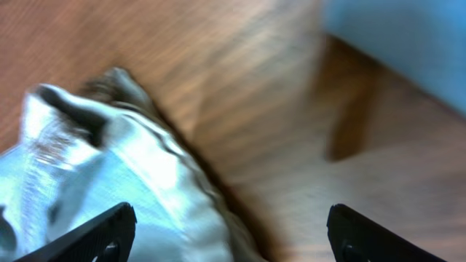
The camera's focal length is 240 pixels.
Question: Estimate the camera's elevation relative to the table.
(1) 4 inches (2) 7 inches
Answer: (1)

